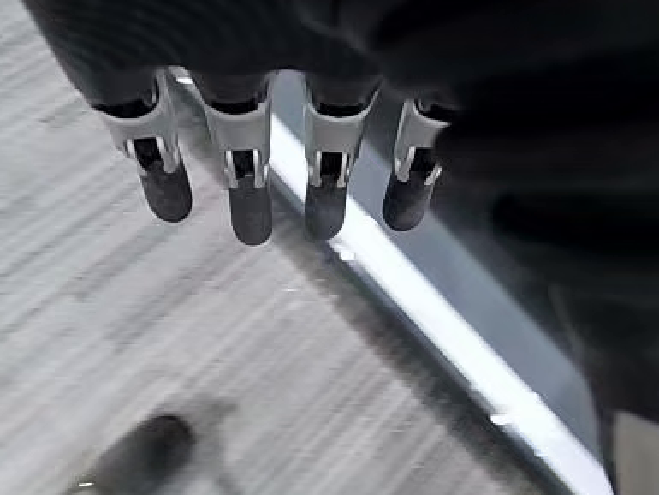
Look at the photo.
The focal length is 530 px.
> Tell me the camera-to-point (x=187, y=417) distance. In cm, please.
53.4
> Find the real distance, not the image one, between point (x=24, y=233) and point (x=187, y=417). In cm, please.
26.1
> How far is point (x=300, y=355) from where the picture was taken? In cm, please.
58.4
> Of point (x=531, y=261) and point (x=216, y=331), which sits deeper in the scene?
point (x=216, y=331)
